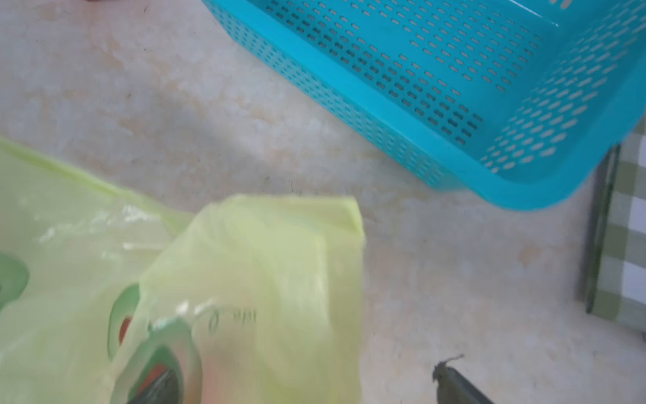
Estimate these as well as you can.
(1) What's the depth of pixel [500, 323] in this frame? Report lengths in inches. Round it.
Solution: Looks like 9 in.
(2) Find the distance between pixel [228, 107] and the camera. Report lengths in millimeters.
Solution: Close to 281 mm.
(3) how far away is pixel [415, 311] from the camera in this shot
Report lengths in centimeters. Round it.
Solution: It's about 22 cm away.
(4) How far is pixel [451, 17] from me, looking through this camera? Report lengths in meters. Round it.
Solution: I'd estimate 0.29 m.
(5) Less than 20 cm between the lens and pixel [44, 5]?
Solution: no
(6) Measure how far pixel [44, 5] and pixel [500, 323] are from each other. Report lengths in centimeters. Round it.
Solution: 59 cm or so.
